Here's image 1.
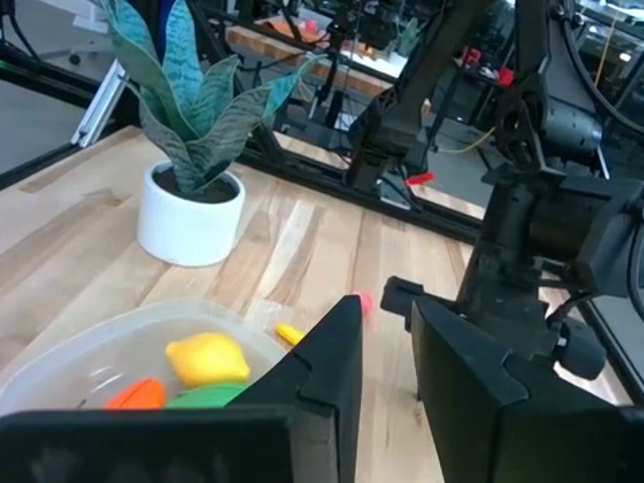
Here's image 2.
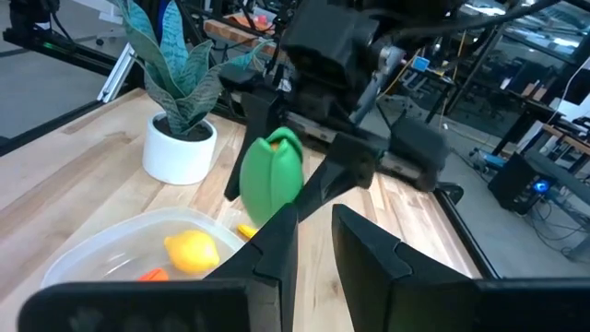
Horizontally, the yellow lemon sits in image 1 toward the left.
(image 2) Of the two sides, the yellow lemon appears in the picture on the left.
